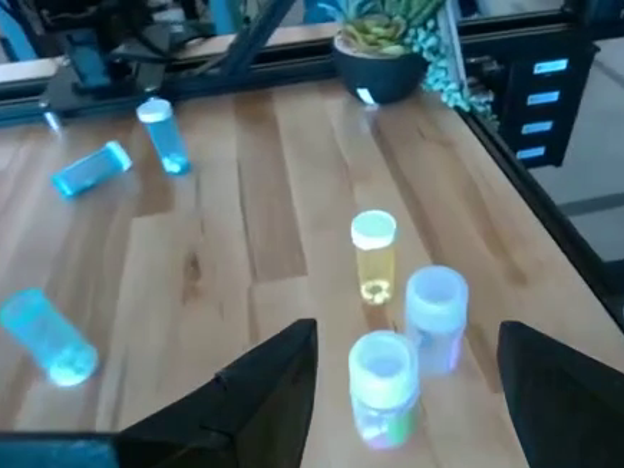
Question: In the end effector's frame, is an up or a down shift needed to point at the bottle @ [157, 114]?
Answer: up

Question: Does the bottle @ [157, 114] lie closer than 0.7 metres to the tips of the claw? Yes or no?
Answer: yes

